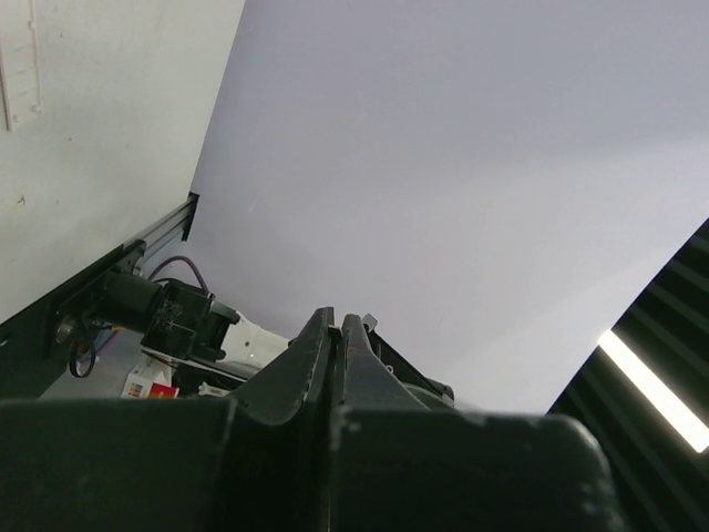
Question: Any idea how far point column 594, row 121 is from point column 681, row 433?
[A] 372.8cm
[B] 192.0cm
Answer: [B]

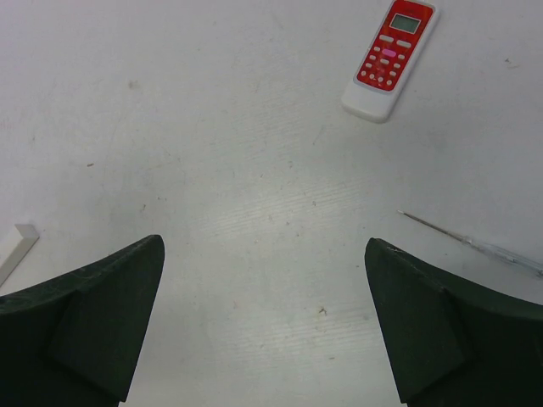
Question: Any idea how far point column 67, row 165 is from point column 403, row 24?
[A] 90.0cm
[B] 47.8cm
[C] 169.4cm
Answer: [B]

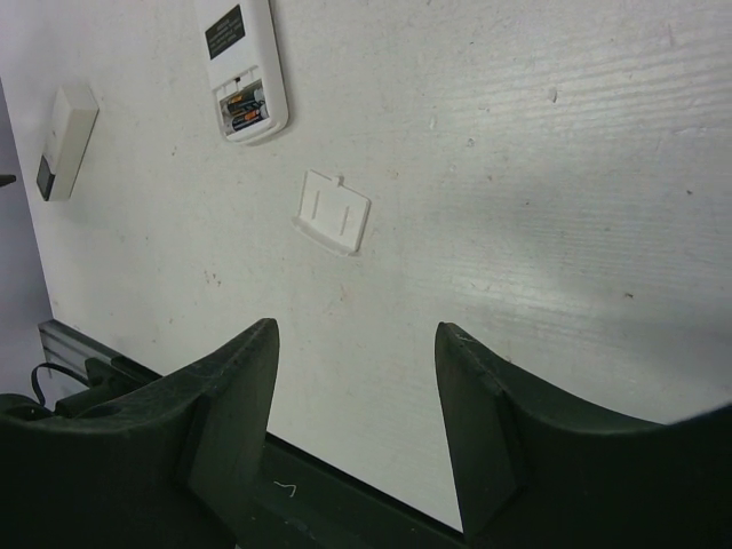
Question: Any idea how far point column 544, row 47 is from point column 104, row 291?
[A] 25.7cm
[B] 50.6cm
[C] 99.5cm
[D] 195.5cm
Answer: [B]

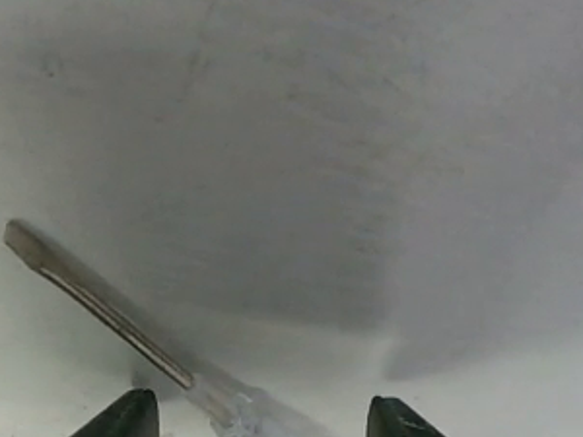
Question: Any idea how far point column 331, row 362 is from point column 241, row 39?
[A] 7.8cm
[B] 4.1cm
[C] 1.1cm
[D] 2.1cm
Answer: [A]

